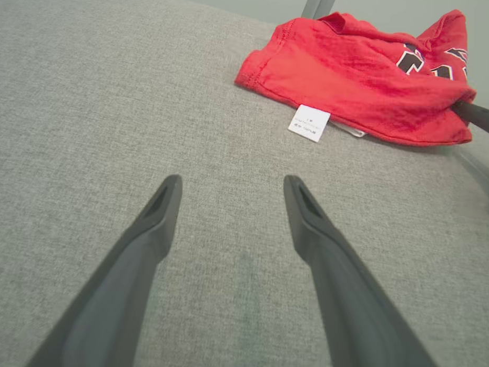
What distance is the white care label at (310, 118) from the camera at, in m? about 0.21 metres
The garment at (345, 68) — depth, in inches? about 9 inches
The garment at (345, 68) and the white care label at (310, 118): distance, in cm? about 8 centimetres
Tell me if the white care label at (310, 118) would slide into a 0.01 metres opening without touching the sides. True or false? false
